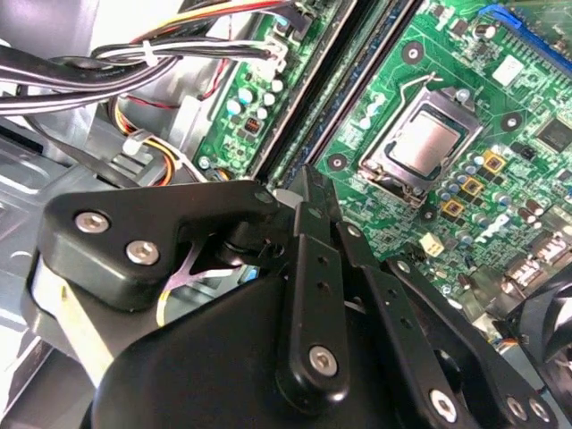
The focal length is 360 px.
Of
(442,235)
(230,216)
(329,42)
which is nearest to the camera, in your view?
(230,216)

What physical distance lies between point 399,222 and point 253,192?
156mm

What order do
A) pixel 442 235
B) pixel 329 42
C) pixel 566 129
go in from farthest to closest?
pixel 442 235, pixel 566 129, pixel 329 42

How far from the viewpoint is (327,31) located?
0.601 ft

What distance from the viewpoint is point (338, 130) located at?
216mm

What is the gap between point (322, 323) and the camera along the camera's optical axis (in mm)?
74

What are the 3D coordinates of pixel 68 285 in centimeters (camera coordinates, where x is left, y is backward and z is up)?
(4.5, -7.2, -1.5)

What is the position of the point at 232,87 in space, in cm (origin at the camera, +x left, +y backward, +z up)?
(3.0, -20.3, 7.1)

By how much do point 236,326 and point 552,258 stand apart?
26.6 cm

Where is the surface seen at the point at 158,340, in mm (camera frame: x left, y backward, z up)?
(23, -63, -23)

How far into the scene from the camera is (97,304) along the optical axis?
72 millimetres

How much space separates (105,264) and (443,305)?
9.7cm

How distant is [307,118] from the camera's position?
20.8 centimetres

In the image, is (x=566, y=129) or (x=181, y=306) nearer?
(x=566, y=129)

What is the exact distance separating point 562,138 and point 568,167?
24 mm

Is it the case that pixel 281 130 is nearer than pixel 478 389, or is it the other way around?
pixel 478 389

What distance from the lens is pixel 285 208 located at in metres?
0.130

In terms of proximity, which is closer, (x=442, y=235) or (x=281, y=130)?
(x=281, y=130)

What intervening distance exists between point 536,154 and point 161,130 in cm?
23.4

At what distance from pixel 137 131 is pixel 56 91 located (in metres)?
0.059

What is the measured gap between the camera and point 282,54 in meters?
0.175

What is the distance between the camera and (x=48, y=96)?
14.2 centimetres

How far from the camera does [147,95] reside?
22.5cm
